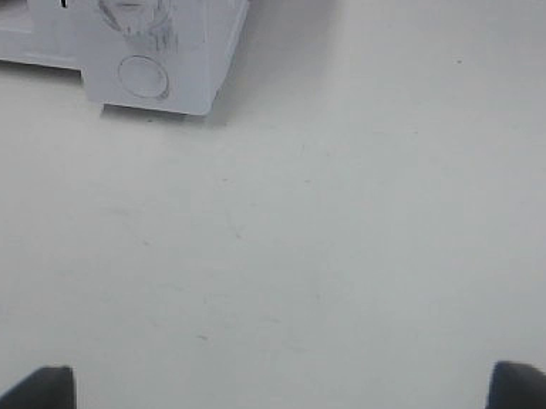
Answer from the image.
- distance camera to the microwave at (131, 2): 440 mm
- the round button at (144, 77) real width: 34 mm
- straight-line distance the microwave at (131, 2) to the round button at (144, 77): 70 mm
